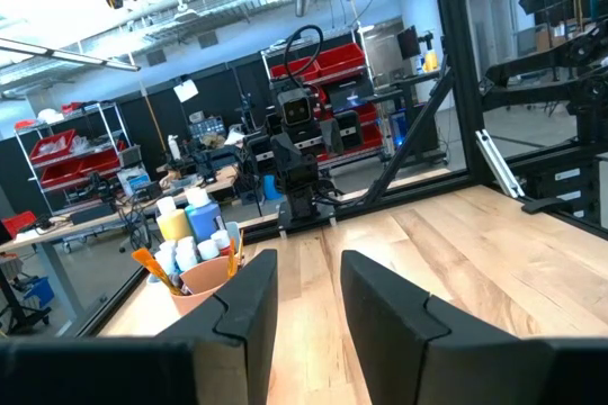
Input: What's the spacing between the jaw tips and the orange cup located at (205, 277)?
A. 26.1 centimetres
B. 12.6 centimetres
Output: A.
